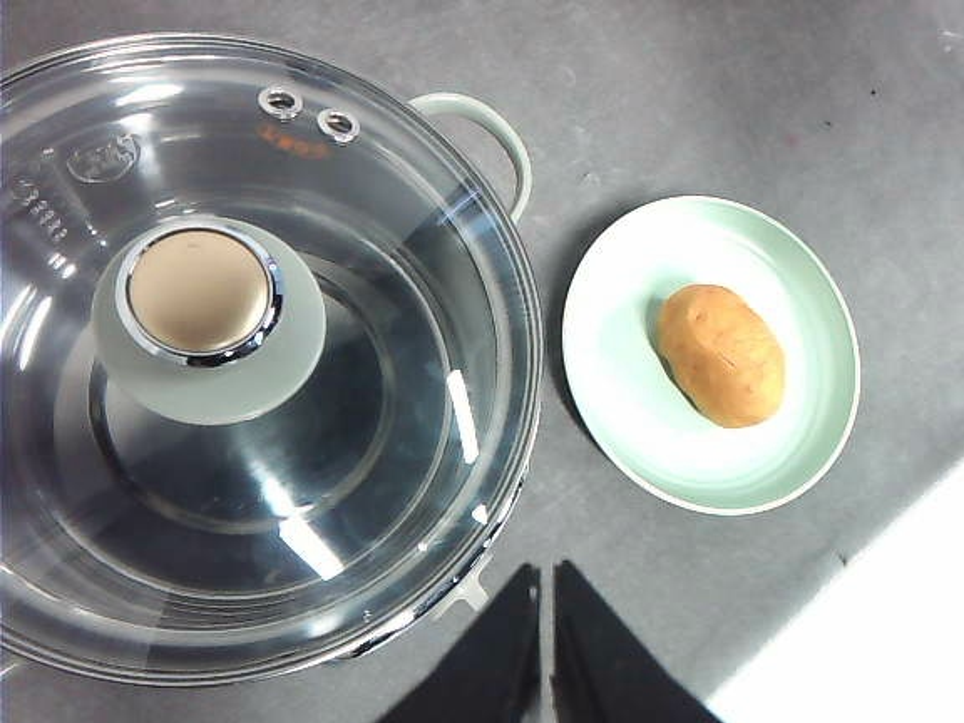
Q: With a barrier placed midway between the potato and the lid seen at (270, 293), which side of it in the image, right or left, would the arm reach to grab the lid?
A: left
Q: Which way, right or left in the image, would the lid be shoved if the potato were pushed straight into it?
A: left
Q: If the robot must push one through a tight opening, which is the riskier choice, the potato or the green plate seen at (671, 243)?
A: the green plate
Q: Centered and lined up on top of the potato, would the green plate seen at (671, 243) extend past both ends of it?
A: yes
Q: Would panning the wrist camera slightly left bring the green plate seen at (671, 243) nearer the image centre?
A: no
